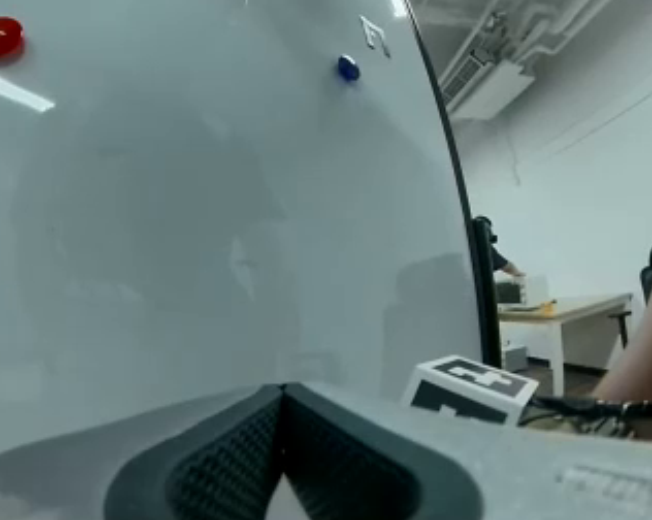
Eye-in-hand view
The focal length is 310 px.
- pixel column 376, row 209 compared to pixel column 108, row 91, nearer: pixel column 108, row 91
- depth at pixel column 277, row 44: 245 mm
- pixel column 116, row 308 camera distance: 142 mm
- camera range to pixel column 164, row 21: 171 mm
- pixel column 322, row 320 z distance from camera: 236 mm
- pixel column 355, row 184 camera range: 283 mm
